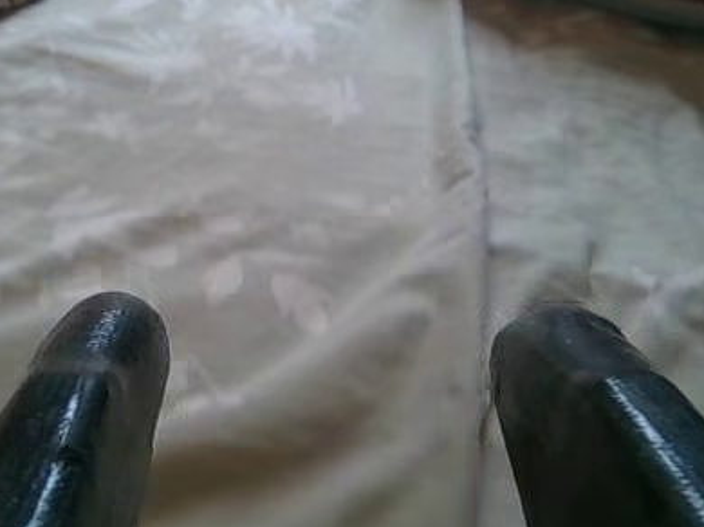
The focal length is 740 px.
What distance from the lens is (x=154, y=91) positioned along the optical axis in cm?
49.6

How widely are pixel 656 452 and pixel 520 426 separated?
30 millimetres

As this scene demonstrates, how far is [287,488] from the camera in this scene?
0.29 meters

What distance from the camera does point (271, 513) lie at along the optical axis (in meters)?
0.28

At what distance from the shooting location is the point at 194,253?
1.268ft

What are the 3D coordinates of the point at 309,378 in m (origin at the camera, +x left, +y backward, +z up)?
(0.020, -0.333, -0.053)

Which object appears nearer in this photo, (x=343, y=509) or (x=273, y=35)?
(x=343, y=509)

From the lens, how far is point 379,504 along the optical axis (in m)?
0.29

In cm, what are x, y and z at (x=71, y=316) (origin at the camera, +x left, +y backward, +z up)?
(3.8, -9.6, -0.7)

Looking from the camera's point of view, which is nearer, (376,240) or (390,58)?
(376,240)

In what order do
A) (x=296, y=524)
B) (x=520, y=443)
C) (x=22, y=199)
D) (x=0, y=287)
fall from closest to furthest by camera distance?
(x=520, y=443) < (x=296, y=524) < (x=0, y=287) < (x=22, y=199)

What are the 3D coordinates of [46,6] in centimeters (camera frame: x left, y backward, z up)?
(23.5, -54.3, 19.7)

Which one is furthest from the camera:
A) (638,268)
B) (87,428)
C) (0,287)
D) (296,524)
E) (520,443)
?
(638,268)

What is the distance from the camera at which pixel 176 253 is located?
15.10 inches

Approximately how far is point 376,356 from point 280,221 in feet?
0.37

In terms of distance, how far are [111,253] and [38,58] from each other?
202 millimetres

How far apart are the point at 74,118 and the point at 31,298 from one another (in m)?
0.16

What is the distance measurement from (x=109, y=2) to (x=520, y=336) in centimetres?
56.2

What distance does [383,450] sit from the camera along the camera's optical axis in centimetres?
31.3

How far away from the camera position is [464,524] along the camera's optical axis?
296 mm

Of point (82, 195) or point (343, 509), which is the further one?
point (82, 195)

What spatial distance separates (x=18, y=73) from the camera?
1.552ft

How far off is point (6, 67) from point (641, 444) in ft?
1.66
